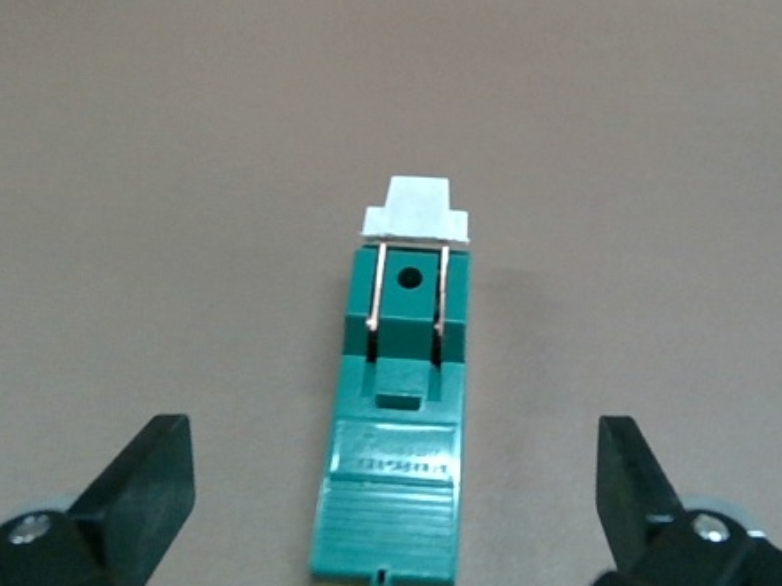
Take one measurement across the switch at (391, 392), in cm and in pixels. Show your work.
Real size ≈ 4.2 cm
Edge pixels: (337, 389), (465, 398)
Size in the image = √((465 − 337)² + (398 − 389)²) = 128 px
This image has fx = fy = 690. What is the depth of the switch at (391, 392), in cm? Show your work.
Distance = focal length × real size / size in the image = 690 × 4.2 / 128 = 22.6 cm
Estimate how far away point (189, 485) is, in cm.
14.9
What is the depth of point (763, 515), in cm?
23.9
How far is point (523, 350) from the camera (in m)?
0.274
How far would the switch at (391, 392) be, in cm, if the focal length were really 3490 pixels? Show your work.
Distance = focal length × real size / size in the image = 3490 × 4.2 / 128 = 114.5 cm
